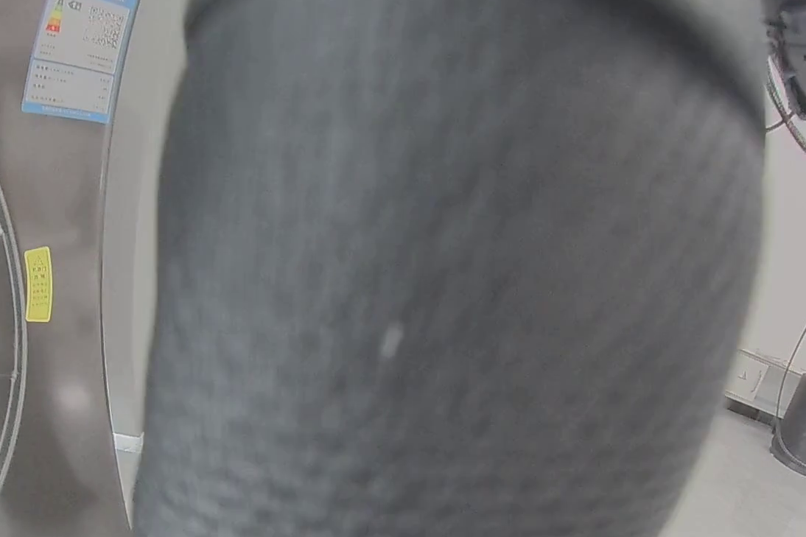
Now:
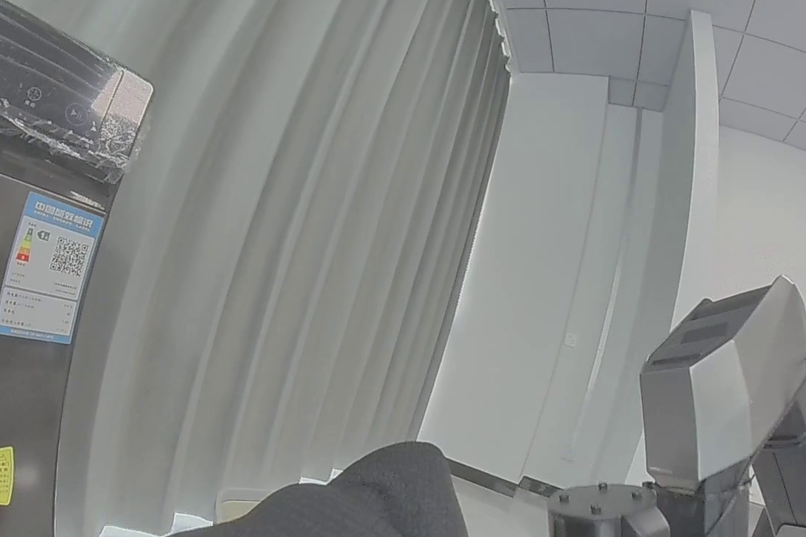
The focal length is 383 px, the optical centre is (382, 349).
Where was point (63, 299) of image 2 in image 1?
[99, 72]
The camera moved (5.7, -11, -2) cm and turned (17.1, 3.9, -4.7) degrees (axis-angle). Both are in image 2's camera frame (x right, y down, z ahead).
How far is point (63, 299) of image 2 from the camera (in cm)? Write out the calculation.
In image 1: (99, 72)
Lens distortion: too large to triangulate
Depth ≈ 25.5 cm
